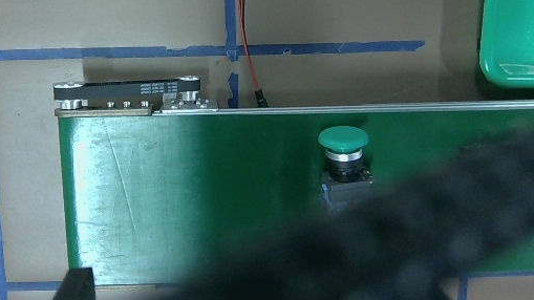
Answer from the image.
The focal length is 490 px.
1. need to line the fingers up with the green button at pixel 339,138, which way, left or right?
Right.
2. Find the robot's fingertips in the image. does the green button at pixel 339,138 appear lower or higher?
Higher.
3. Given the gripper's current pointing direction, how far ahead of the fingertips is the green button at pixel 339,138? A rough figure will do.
Roughly 24 cm.
